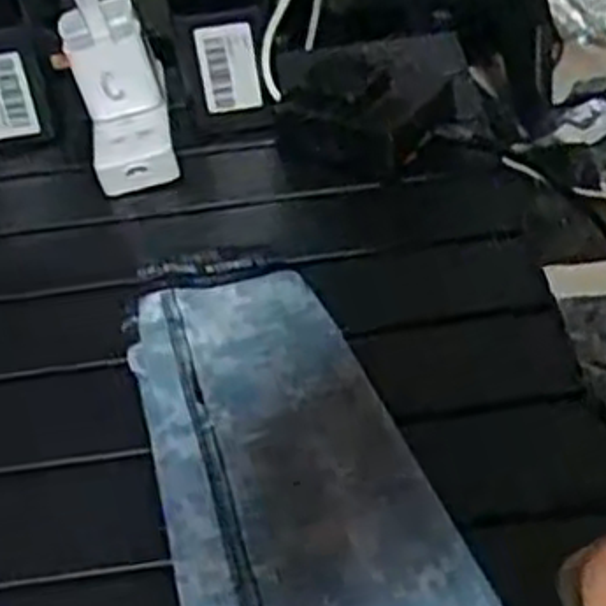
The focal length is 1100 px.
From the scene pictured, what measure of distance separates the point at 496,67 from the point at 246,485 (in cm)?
117.9

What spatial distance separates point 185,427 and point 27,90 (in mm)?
276

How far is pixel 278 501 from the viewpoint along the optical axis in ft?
1.341

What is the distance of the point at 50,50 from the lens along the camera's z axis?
0.615 metres

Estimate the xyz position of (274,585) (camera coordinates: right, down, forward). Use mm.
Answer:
(-10, 98, 381)

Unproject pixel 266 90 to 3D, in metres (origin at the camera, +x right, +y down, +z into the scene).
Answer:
(-0.020, -0.118, 0.613)

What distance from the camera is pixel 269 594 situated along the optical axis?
1.239ft

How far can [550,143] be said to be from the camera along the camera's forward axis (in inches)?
53.03

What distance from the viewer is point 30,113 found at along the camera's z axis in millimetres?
632

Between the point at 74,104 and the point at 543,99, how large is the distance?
107.1cm

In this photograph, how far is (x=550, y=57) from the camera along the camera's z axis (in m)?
1.554

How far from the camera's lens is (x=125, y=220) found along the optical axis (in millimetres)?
587

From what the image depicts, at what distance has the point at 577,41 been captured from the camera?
1.563 metres

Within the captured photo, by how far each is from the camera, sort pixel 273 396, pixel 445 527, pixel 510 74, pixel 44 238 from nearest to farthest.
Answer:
pixel 445 527 → pixel 273 396 → pixel 44 238 → pixel 510 74

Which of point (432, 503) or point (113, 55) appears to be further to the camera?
point (113, 55)

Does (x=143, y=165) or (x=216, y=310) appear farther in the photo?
(x=143, y=165)

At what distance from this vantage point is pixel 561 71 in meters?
1.553

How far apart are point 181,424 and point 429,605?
12.7 cm

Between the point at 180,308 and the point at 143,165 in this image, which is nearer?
the point at 180,308

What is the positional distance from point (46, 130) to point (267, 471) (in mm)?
301

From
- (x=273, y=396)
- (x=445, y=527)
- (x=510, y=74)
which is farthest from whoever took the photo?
(x=510, y=74)

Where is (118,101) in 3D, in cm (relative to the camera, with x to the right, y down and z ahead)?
(-10.1, -11.1, 61.2)

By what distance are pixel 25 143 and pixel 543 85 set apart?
1.070 metres
